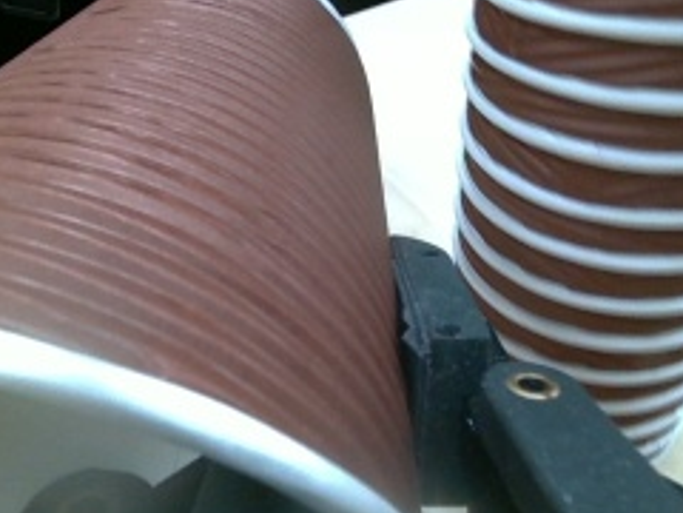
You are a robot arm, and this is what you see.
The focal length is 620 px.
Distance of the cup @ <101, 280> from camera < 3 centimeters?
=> nope
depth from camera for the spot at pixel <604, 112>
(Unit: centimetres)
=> I'd say 13.2 centimeters.
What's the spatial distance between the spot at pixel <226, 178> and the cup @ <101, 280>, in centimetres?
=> The distance is about 2.3 centimeters.
